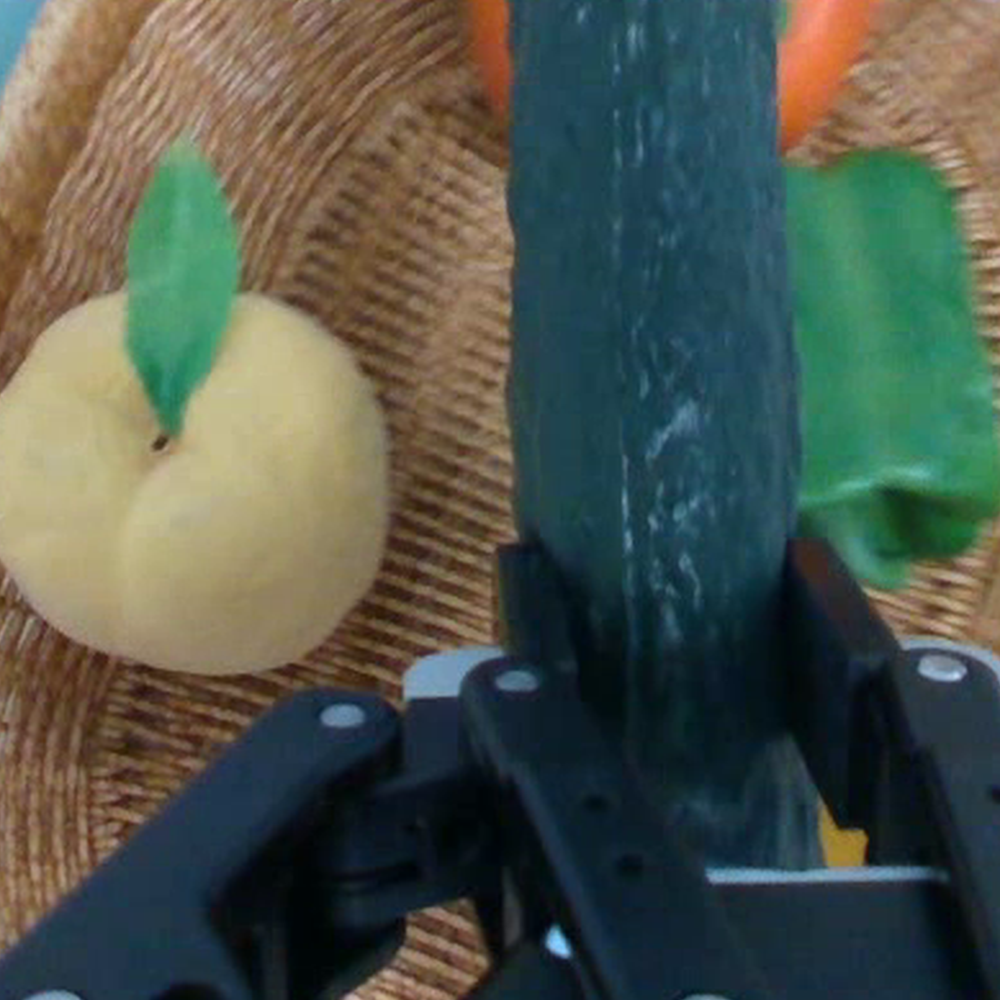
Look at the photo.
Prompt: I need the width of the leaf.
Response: 0.020 metres.

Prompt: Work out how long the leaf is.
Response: 0.054 metres.

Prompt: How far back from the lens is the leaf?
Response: 0.292 metres.

